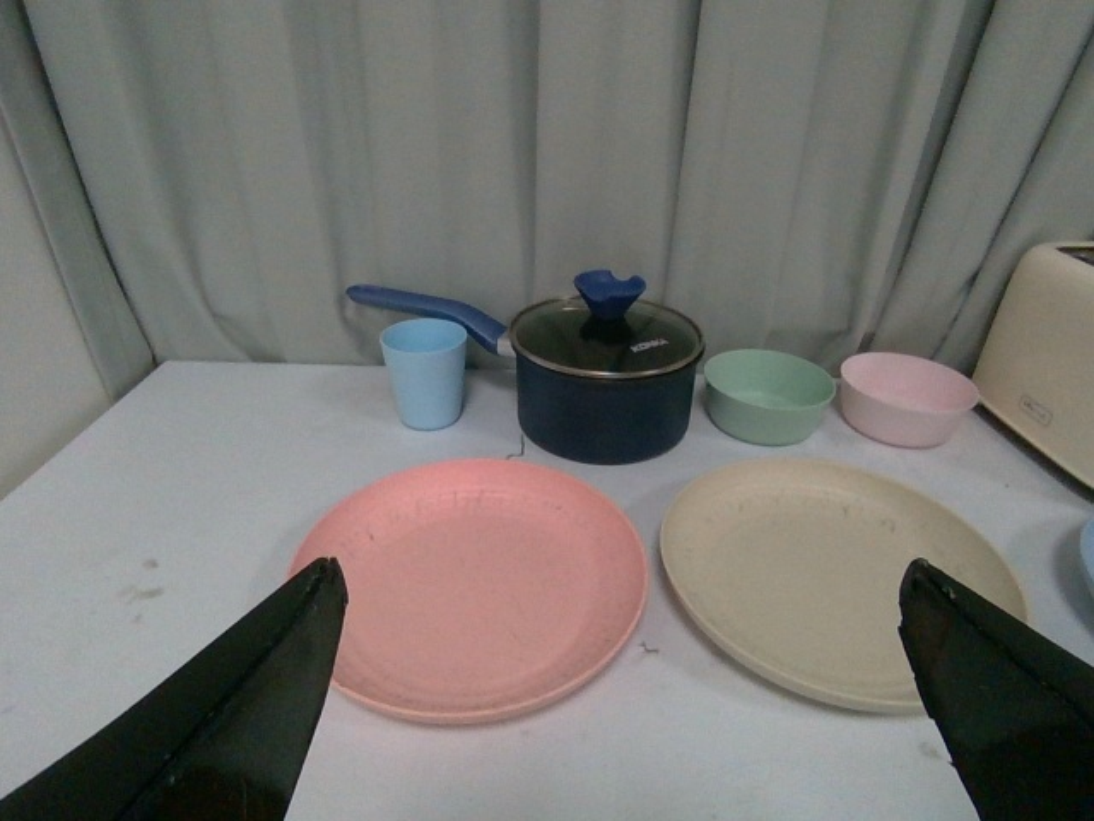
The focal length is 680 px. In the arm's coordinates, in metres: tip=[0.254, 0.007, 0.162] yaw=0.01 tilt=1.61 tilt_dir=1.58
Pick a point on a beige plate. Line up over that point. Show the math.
Beige plate: at (838, 573)
Where the gripper would land: below the image
Offset right in the image ≈ 0.200 m
Offset up in the image ≈ 0.282 m
Image right, in the arm's axes = (cos(yaw), sin(yaw)) = (cos(0.01), sin(0.01)) = (1.000, 0.010)
Image up, in the arm's axes = (-sin(yaw), cos(yaw)) = (-0.010, 1.000)
Move = offset right × image right + offset up × image up = 0.200 × (1.000, 0.010) + 0.282 × (-0.010, 1.000) = (0.197, 0.284) m
New position = tip + move = (0.254, 0.007) + (0.197, 0.284) = (0.451, 0.291) m
Length of the move = √(0.197² + 0.284²) = 0.346 m
Lined up already (within 0.02 m)? 0.346 ≥ 0.02, so no
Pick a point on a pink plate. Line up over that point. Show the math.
Pink plate: at (474, 584)
Where the gripper would land: below the image
Offset right in the image ≈ -0.047 m
Offset up in the image ≈ 0.269 m
Image right, in the arm's axes = (cos(yaw), sin(yaw)) = (cos(0.01), sin(0.01)) = (1.000, 0.010)
Image up, in the arm's axes = (-sin(yaw), cos(yaw)) = (-0.010, 1.000)
Move = offset right × image right + offset up × image up = -0.047 × (1.000, 0.010) + 0.269 × (-0.010, 1.000) = (-0.050, 0.269) m
New position = tip + move = (0.254, 0.007) + (-0.050, 0.269) = (0.204, 0.276) m
Length of the move = √((-0.050)² + 0.269²) = 0.274 m
Lined up already (within 0.02 m)? 0.274 ≥ 0.02, so no
